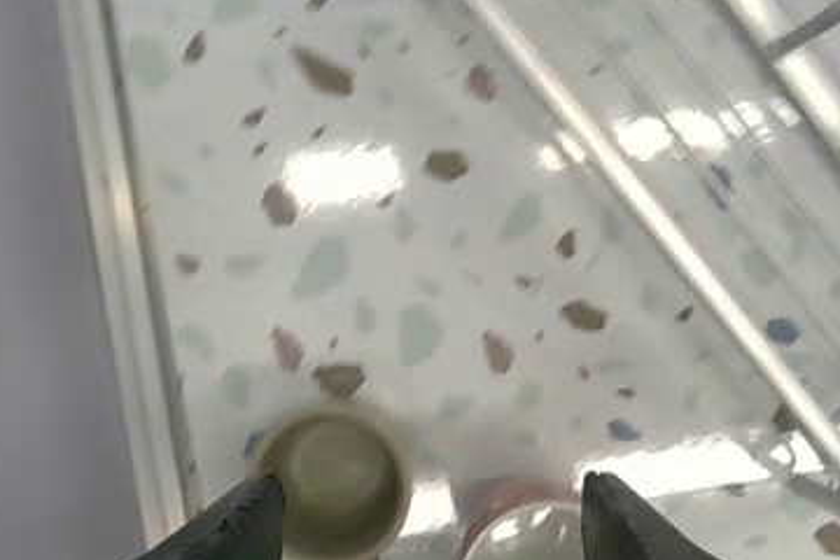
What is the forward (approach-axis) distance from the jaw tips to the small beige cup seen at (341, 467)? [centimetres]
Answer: 14.7
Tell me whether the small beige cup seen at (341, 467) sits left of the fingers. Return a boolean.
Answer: true
